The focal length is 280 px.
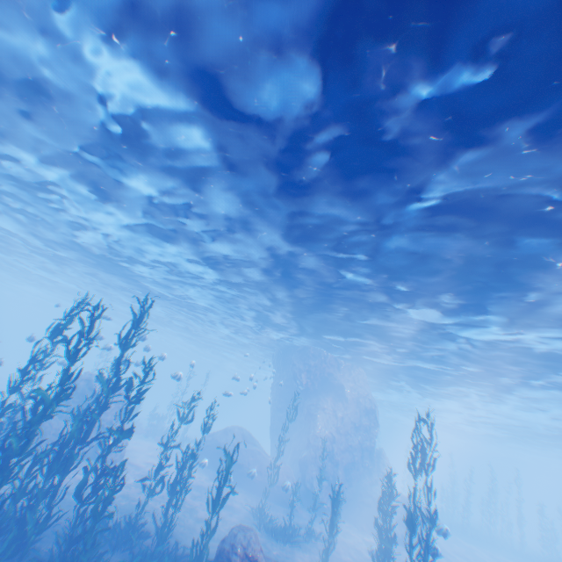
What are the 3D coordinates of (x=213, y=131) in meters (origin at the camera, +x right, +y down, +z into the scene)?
(-2.07, -4.62, 8.68)

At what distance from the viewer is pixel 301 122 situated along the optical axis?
24.9ft

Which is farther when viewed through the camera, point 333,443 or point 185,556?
point 333,443

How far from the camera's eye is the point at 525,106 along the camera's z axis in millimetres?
5859

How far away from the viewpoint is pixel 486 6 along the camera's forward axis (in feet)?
15.7

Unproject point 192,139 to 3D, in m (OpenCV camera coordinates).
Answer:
(-2.89, -4.64, 9.20)

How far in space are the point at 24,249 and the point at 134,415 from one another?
27.8 m

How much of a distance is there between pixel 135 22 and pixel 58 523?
16.1 metres

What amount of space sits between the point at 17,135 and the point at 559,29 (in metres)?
17.4

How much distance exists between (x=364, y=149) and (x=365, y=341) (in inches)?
670

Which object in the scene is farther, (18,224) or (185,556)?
(18,224)

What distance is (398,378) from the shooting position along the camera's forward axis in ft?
96.1

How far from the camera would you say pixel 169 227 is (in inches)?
591

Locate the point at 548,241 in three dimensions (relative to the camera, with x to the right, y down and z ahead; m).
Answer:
(8.27, -1.21, 8.70)

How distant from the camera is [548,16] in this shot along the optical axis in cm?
469

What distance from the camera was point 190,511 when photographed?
1499 centimetres

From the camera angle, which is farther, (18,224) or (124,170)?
(18,224)

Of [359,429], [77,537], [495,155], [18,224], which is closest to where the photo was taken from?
[495,155]

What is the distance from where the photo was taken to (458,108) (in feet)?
20.5

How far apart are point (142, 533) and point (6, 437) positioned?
640cm

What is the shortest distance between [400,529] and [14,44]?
33492 mm

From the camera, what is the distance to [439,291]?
12891mm

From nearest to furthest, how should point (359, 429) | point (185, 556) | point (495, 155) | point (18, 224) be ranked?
point (495, 155), point (185, 556), point (18, 224), point (359, 429)
